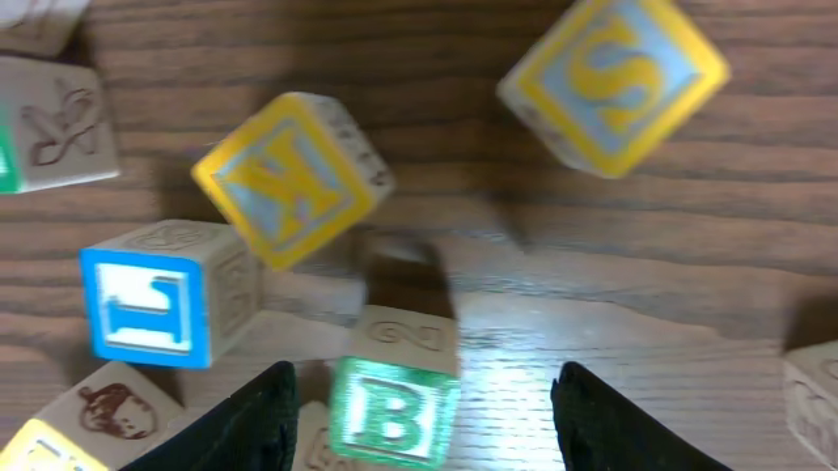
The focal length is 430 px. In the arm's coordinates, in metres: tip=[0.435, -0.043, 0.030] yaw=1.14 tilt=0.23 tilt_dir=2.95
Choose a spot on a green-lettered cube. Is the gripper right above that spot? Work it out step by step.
Green-lettered cube: at (397, 381)
Where the gripper would land: (420, 365)
Offset right in the image: about -0.005 m
Offset up in the image: about -0.003 m
Image right, in the arm's axes = (cos(yaw), sin(yaw)) = (cos(1.14), sin(1.14)) = (0.418, 0.909)
Image up, in the arm's axes = (-sin(yaw), cos(yaw)) = (-0.909, 0.418)
Move = offset right * image right + offset up * image up = -0.005 * (0.418, 0.909) + (-0.003) * (-0.909, 0.418) = (0.001, -0.006) m
Target = tip + move = (0.435, -0.043) + (0.001, -0.006) = (0.436, -0.049) m
Length of the move = sqrt(0.001^2 + (-0.006)^2) = 0.006 m
Lined up (within 0.02 m)? 0.006 < 0.02, so yes
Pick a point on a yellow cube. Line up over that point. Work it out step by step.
Yellow cube: at (295, 178)
Where the gripper would land: (420, 365)
Offset right in the image: about -0.027 m
Offset up in the image: about 0.046 m
Image right, in the arm's axes = (cos(yaw), sin(yaw)) = (cos(1.14), sin(1.14)) = (0.418, 0.909)
Image up, in the arm's axes = (-sin(yaw), cos(yaw)) = (-0.909, 0.418)
Move = offset right * image right + offset up * image up = -0.027 * (0.418, 0.909) + 0.046 * (-0.909, 0.418) = (-0.053, -0.005) m
Target = tip + move = (0.435, -0.043) + (-0.053, -0.005) = (0.382, -0.048) m
Length of the move = sqrt((-0.053)^2 + (-0.005)^2) = 0.053 m
Lined up to begin with (within 0.02 m)? 0.053 >= 0.02, so no
